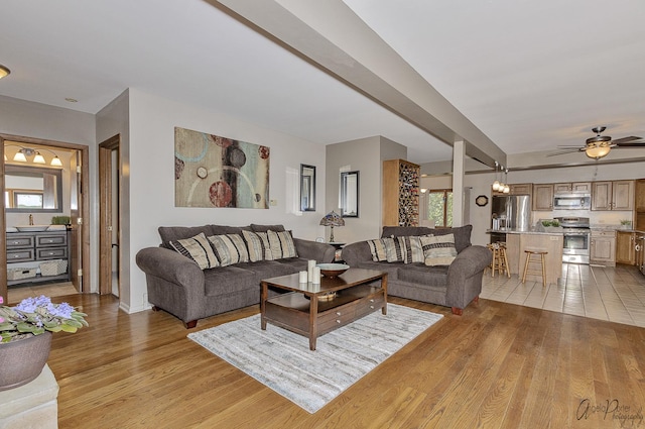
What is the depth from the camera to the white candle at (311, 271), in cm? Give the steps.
Edges: (312, 259), (310, 282)
Physical size across the view ≈ 21.6 cm
Apparent size = √((312 − 310)² + (282 − 259)²) = 23 px
Focal length ≈ 320 px
Distance from the camera = focal length × physical size ÷ apparent size = 320 × 21.6 ÷ 23 = 300.5 cm
